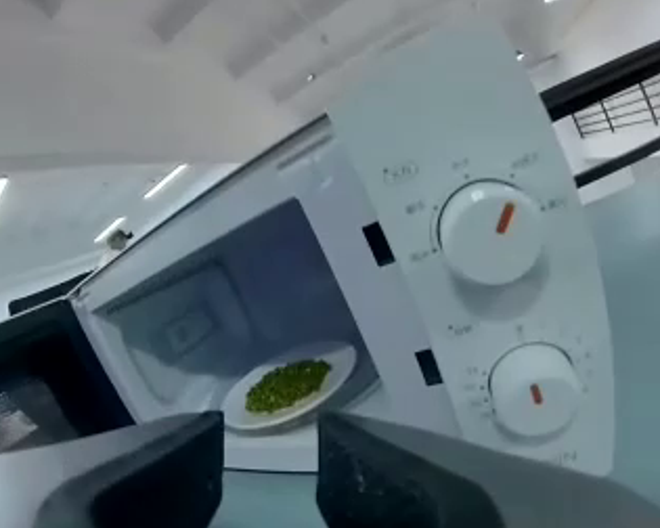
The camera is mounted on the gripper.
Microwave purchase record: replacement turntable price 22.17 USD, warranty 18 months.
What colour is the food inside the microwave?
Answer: The food is green.
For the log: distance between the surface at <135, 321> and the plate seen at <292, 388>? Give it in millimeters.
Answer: 213 millimeters or so.
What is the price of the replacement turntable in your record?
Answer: 22.17 USD
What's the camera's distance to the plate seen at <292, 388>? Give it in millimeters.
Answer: It's 303 millimeters away.
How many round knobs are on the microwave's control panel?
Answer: There are two round knobs on the control panel.
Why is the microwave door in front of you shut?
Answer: The microwave door isn't shut; it is open, showing the food inside.
